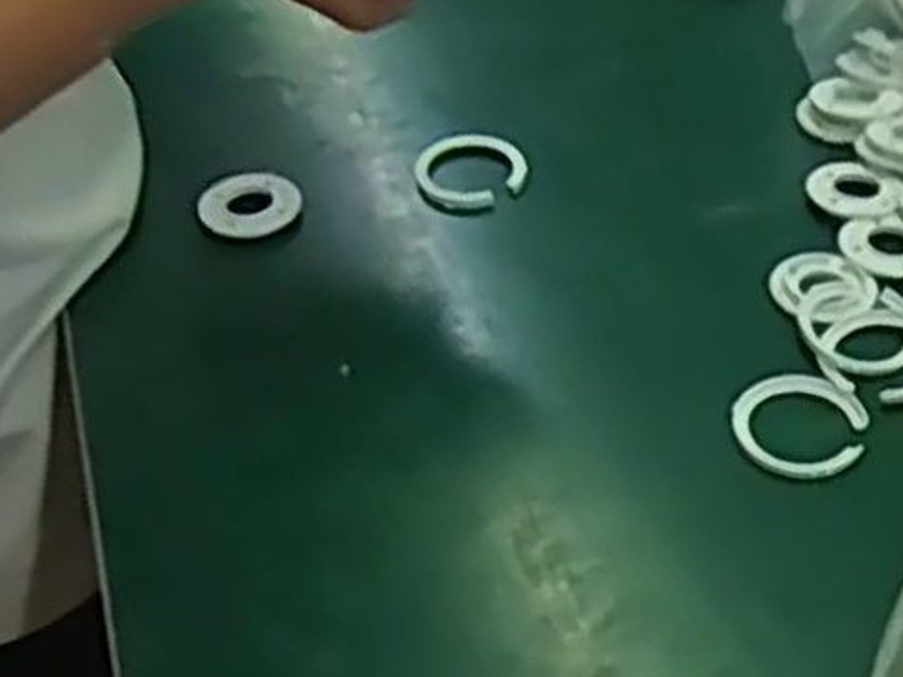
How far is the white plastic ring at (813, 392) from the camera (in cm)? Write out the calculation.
Endpoints: (730, 425), (868, 425)
Real size: about 5.4 cm
Apparent size = 868 - 730 = 138 px
Focal length: about 1430 px
Depth = focal length * real size / apparent size = 1430 * 5.4 / 138 = 56.0 cm
